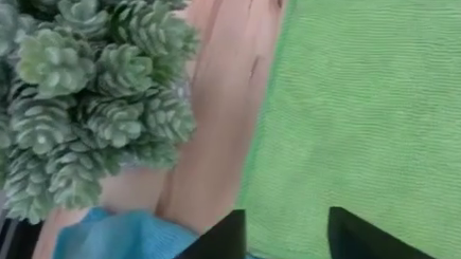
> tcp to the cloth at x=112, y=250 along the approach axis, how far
65 mm.
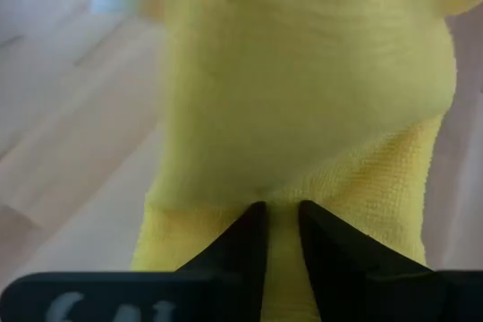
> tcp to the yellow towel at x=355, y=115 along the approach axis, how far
22 mm.
